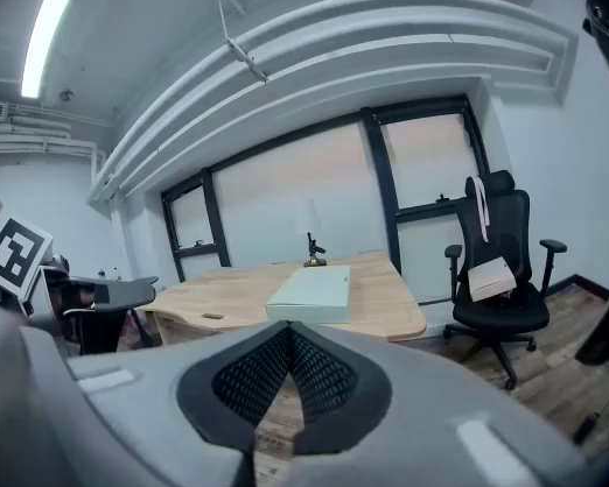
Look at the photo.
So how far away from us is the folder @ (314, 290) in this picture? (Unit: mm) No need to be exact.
544
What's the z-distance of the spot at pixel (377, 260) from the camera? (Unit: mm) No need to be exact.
856
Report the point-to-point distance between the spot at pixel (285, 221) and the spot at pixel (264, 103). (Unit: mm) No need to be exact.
977
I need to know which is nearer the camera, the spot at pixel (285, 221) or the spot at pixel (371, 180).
spot at pixel (371, 180)
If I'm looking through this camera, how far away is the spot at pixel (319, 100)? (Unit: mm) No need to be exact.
969
